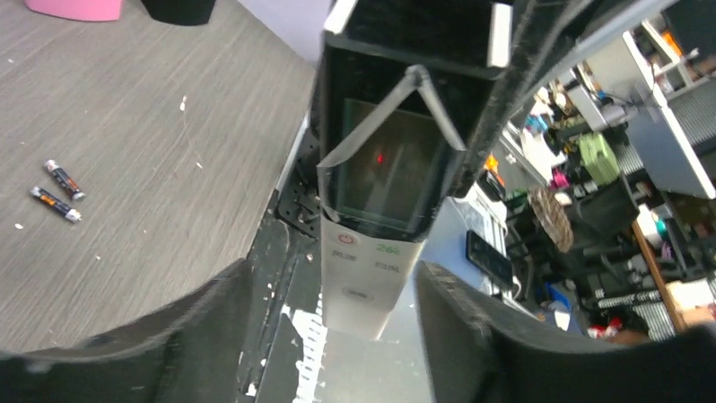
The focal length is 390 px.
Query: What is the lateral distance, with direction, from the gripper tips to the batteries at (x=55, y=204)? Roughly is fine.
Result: 25 centimetres to the left
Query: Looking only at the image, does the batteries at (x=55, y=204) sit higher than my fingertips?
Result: yes
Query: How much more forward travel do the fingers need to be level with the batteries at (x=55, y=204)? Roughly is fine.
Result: ~14 centimetres
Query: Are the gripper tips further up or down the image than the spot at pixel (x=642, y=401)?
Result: up
